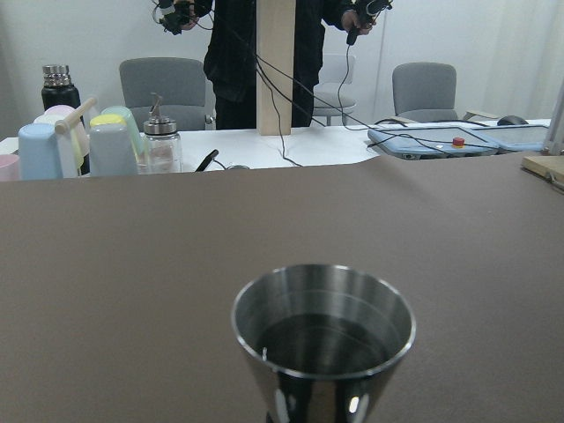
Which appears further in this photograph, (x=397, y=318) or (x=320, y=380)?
(x=397, y=318)

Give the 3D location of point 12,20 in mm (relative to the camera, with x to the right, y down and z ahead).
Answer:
(-1332, -954, 2006)

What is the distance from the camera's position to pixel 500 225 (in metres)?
0.48

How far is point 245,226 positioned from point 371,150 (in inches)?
28.90

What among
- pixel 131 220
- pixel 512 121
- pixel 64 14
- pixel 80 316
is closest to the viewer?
pixel 80 316

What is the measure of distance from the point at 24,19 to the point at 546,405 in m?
2.52

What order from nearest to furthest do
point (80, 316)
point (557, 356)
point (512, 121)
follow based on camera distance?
point (557, 356), point (80, 316), point (512, 121)

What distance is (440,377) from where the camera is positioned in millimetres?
275

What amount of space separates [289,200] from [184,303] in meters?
0.24

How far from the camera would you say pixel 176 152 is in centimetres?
68.4

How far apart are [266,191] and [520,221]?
0.32 m

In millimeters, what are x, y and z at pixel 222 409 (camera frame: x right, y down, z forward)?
(-37, 119, 250)

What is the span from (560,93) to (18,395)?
857 mm

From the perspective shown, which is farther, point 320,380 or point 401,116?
point 401,116

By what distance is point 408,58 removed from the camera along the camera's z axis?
2.58 meters

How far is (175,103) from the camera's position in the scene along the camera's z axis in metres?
2.20

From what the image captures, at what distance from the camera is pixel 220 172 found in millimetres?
637

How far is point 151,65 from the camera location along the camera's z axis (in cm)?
209.8

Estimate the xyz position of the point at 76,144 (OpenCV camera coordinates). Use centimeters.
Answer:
(-33.3, -11.1, 66.1)

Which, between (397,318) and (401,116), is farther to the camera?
(401,116)

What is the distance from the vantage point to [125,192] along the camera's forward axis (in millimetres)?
556

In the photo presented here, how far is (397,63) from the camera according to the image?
257.2cm

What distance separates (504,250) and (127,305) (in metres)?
0.38
